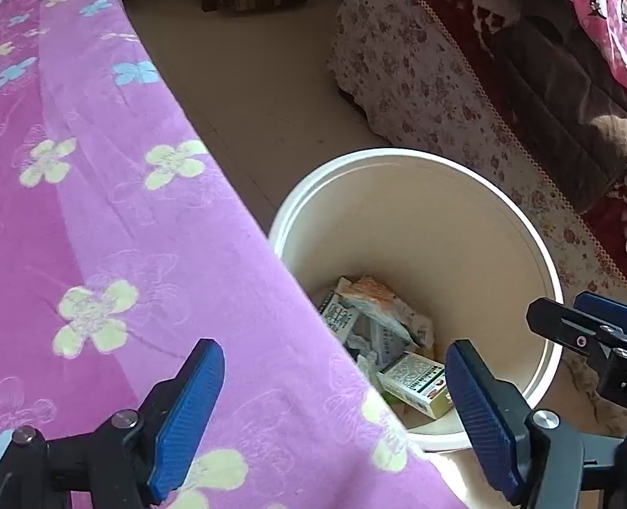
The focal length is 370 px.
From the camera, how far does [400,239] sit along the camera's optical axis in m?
0.43

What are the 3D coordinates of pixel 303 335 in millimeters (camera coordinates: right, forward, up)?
(-4, 155, -34)

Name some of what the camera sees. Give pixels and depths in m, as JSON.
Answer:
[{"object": "cream round bin", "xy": [454, 196], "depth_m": 0.361}, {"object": "sofa", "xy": [454, 75], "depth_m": 0.561}, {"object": "purple flowered table", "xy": [30, 227], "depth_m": 0.153}, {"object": "small gold box", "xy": [415, 381], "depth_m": 0.375}]

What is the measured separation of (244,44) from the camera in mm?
1029

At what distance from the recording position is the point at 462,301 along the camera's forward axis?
1.425ft

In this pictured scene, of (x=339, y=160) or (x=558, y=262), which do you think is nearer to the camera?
(x=339, y=160)

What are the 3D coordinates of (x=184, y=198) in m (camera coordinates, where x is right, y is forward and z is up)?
(-0.065, 0.178, 0.028)

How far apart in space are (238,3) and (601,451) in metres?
1.41

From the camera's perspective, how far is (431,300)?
486 millimetres

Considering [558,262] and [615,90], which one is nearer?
[615,90]

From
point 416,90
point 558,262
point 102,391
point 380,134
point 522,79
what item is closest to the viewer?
point 102,391

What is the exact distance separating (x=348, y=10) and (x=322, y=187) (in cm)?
66.6

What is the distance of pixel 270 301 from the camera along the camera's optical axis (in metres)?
0.16

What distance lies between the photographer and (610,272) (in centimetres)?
42.8

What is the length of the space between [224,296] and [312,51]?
1.11 meters

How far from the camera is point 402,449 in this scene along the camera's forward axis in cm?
13.6

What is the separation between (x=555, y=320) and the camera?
0.503 ft

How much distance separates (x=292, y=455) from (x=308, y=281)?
317mm
